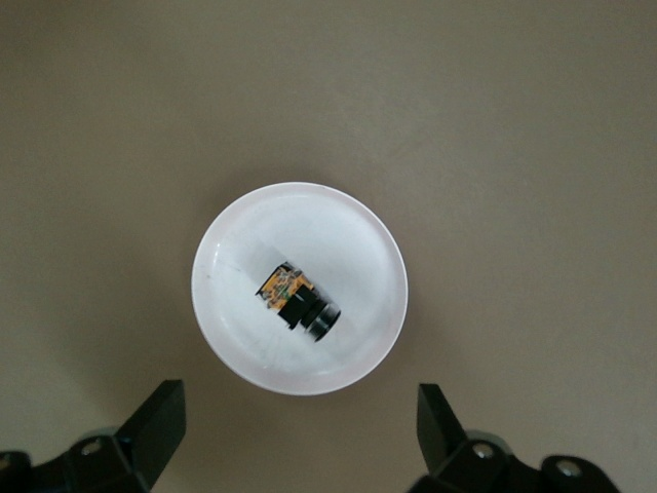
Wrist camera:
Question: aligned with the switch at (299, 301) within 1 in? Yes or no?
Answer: Yes

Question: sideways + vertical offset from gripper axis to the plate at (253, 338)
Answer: Left 5.8 cm, down 4.5 cm

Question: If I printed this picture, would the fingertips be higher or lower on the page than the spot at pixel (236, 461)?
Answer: Higher

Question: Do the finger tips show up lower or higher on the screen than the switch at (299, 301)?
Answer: Lower

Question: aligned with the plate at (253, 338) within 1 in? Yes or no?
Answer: No

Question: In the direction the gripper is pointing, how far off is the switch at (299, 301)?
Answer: Approximately 16.0 cm

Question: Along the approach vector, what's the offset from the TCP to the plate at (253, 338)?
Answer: Approximately 19.4 cm

